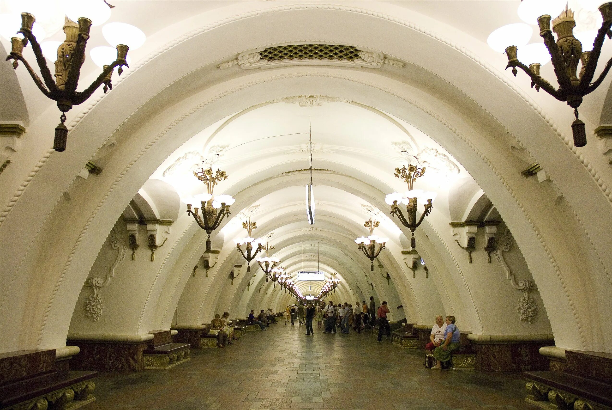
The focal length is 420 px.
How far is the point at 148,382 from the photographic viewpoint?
6426 mm

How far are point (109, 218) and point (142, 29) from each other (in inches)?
106

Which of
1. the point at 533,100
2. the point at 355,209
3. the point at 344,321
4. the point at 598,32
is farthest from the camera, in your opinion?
the point at 344,321

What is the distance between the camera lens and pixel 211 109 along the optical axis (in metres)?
5.22

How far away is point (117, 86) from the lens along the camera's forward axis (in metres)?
3.78

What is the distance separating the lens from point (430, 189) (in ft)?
25.9

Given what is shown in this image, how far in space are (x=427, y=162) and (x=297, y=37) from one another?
155 inches

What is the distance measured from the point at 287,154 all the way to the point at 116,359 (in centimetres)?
506

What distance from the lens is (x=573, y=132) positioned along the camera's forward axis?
7.81ft

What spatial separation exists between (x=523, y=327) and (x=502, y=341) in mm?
502

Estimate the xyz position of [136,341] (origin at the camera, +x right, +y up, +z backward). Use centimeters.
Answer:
(-309, -249, -756)

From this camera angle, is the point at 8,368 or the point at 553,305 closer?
the point at 8,368

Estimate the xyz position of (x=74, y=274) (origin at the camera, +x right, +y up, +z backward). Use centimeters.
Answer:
(-290, -87, -518)

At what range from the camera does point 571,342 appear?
5133mm

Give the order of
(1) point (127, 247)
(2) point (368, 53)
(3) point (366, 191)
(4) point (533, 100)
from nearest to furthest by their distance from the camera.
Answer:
(4) point (533, 100) → (2) point (368, 53) → (1) point (127, 247) → (3) point (366, 191)

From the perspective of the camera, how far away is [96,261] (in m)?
7.91

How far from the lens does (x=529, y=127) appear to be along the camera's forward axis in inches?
157

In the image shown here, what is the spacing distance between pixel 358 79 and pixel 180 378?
17.9ft

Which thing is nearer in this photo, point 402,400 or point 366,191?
point 402,400

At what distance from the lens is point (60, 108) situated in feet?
8.00

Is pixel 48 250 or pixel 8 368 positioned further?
pixel 48 250

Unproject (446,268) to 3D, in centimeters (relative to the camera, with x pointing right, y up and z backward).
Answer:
(321, -145, -948)

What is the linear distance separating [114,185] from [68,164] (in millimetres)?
1125
